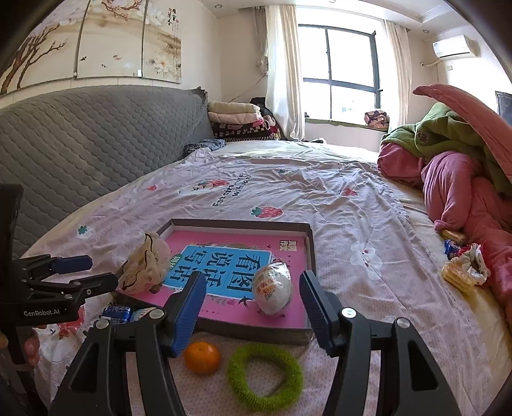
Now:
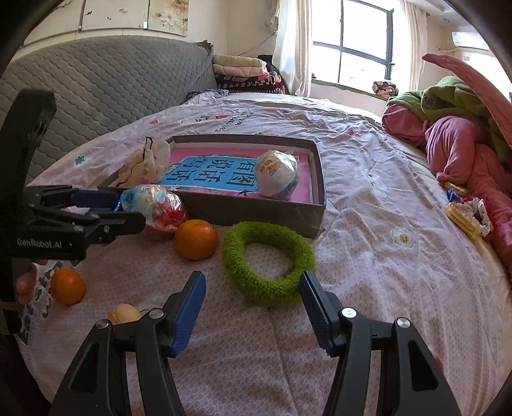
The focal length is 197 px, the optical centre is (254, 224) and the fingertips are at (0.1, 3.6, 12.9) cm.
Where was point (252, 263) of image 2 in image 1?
[253, 378]
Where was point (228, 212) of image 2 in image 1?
[230, 331]
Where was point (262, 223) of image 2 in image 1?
[260, 343]
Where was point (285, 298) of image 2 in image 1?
[277, 409]
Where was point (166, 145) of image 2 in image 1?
[166, 245]
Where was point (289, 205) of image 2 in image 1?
[283, 329]
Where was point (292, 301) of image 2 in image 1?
[283, 408]
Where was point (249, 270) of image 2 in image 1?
[249, 393]
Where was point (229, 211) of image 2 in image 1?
[231, 331]
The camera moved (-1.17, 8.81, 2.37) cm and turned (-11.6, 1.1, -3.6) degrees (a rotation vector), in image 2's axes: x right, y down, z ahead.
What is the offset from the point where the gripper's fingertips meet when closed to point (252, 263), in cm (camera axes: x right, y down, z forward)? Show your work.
Match in image 1: (253, 378)
Lens distortion: too large to triangulate
Depth by eye ≈ 15.7 cm
Right of the camera = (x - centre x) × depth / focal length = (252 - 254) × 15.7 / 197 = -0.2 cm
Down from the camera = (y - centre y) × depth / focal length = (263 - 224) × 15.7 / 197 = 3.1 cm
From the fingertips = (right, down, depth) - fingertips = (-0.2, 3.1, 15.7) - (0.1, 3.6, 12.9) = (-0.3, -0.5, 2.8) cm
Between the fingers? no
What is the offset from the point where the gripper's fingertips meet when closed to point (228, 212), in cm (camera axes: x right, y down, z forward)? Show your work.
Match in image 1: (230, 331)
Lens distortion: too large to triangulate
Depth by eye ≈ 19.1 cm
Right of the camera = (x - centre x) × depth / focal length = (228 - 254) × 19.1 / 197 = -2.5 cm
Down from the camera = (y - centre y) × depth / focal length = (212 - 224) × 19.1 / 197 = -1.2 cm
From the fingertips = (right, down, depth) - fingertips = (-2.5, -1.2, 19.1) - (0.1, 3.6, 12.9) = (-2.6, -4.8, 6.2) cm
Between the fingers? no
